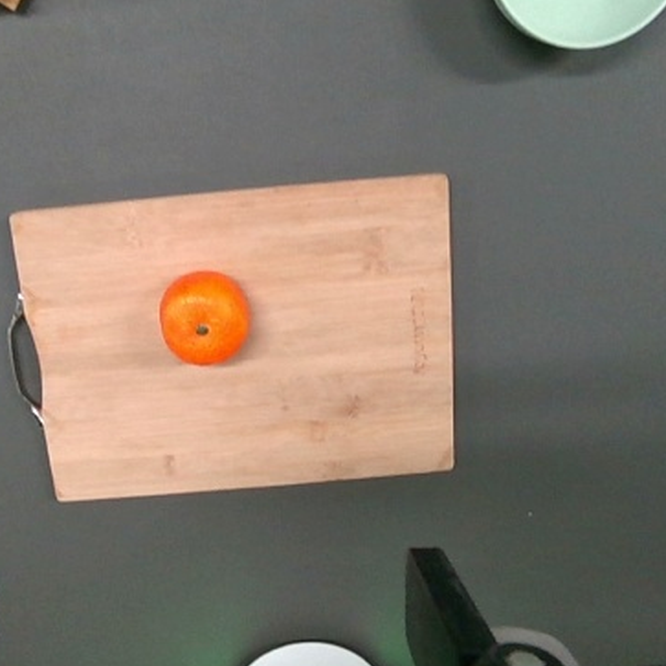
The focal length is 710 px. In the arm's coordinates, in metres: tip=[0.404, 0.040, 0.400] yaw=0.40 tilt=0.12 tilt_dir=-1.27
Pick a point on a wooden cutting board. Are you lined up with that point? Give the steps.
Wooden cutting board: pixel (336, 391)
Going straight down, the gripper lands at: (236, 314)
Gap right in the image ~ 0.076 m
Gap up in the image ~ -0.074 m
Image right, in the arm's axes = (cos(yaw), sin(yaw)) = (cos(0.40), sin(0.40)) = (0.921, 0.389)
Image up, in the arm's axes = (-sin(yaw), cos(yaw)) = (-0.389, 0.921)
Move = gap right * image right + gap up * image up = 0.076 * (0.921, 0.389) + (-0.074) * (-0.389, 0.921) = (0.099, -0.039) m
New position = tip + move = (0.404, 0.040) + (0.099, -0.039) = (0.503, 0.001) m
Distance to move = sqrt(0.099**2 + (-0.039)**2) = 0.106 m
Lined up (within 0.02 m)? 0.106 >= 0.02, so no
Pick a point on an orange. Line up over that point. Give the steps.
Orange: pixel (206, 305)
Going straight down, the gripper lands at: (236, 314)
Gap right in the image ~ -0.021 m
Gap up in the image ~ 0.008 m
Image right, in the arm's axes = (cos(yaw), sin(yaw)) = (cos(0.40), sin(0.40)) = (0.921, 0.389)
Image up, in the arm's axes = (-sin(yaw), cos(yaw)) = (-0.389, 0.921)
Move = gap right * image right + gap up * image up = -0.021 * (0.921, 0.389) + 0.008 * (-0.389, 0.921) = (-0.022, -0.001) m
New position = tip + move = (0.404, 0.040) + (-0.022, -0.001) = (0.382, 0.039) m
Distance to move = sqrt((-0.022)**2 + (-0.001)**2) = 0.022 m
Already lined up (within 0.02 m)? 0.022 >= 0.02, so no
